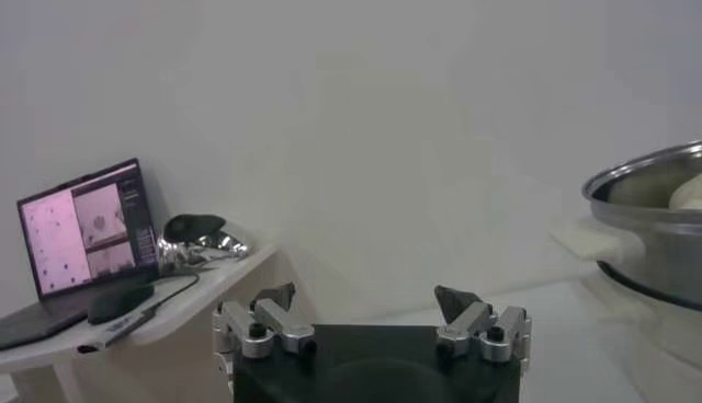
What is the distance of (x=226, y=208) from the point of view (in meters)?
0.785

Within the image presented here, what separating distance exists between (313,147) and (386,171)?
0.155m

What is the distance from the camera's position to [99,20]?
0.782 metres

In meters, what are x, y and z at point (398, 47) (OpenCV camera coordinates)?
(0.084, -0.283, 0.656)

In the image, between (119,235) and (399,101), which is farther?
(119,235)

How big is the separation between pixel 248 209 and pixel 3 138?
2.221ft

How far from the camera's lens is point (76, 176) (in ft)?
2.831

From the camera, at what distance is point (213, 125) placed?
2.501 feet

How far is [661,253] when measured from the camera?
0.866 ft

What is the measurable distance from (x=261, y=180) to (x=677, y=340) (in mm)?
670

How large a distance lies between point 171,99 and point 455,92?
59.1cm

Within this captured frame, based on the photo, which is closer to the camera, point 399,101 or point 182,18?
point 399,101

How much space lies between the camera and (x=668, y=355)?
29.4 cm

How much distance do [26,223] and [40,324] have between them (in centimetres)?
42.6

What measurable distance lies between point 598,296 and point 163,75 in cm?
85.1

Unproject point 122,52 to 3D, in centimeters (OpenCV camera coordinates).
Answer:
(-50.5, -33.1, 78.2)

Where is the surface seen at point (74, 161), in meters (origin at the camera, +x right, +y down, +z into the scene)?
(-0.669, -0.100, 0.857)

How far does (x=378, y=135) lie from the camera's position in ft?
2.257

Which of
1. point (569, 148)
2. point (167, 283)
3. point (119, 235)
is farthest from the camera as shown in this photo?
point (119, 235)

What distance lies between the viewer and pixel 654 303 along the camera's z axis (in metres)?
0.283

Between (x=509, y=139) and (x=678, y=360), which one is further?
(x=509, y=139)

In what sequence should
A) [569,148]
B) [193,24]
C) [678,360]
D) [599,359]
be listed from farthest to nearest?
1. [193,24]
2. [569,148]
3. [599,359]
4. [678,360]

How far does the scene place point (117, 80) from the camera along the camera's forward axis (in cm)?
79.6
